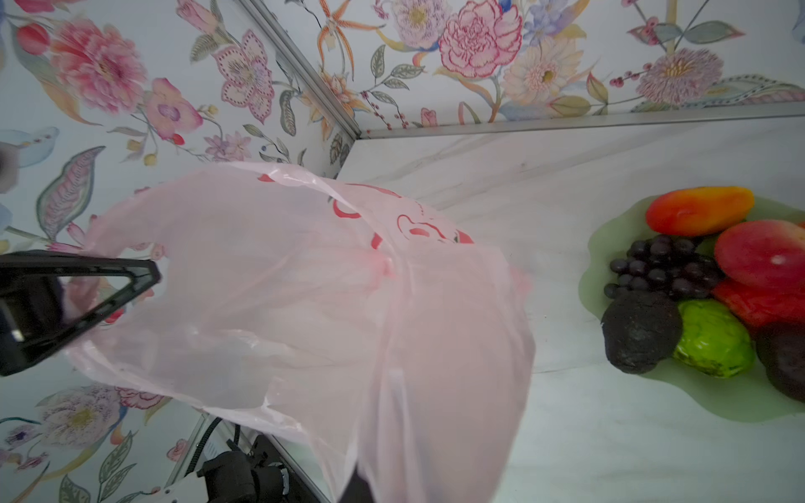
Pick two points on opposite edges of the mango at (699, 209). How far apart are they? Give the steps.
True span ≈ 4.8 cm
Opposite edges: (698, 187), (701, 235)
Span in the image = √((701 - 698)² + (235 - 187)²) = 48 px
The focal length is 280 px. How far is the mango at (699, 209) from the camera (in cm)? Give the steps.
Depth = focal length × true span / span in the image = 280 × 4.8 / 48 = 28.0 cm
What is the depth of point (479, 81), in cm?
57.6
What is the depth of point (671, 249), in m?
0.317
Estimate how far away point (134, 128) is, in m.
0.521
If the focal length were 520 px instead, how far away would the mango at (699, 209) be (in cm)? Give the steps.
Depth = focal length × true span / span in the image = 520 × 4.8 / 48 = 52.0 cm
